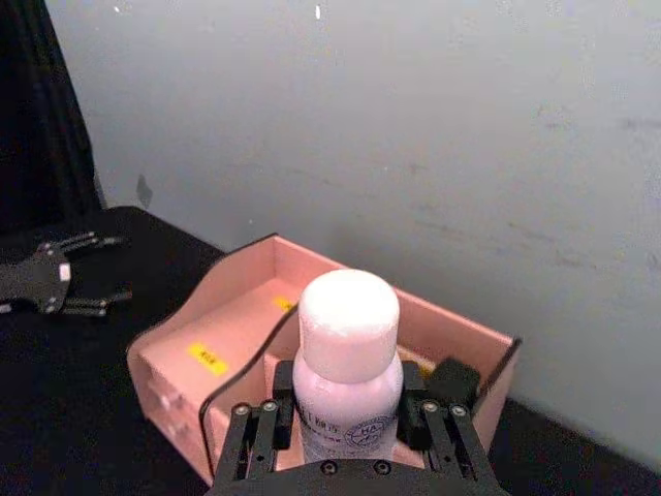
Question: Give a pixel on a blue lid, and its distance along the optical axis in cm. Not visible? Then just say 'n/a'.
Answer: n/a

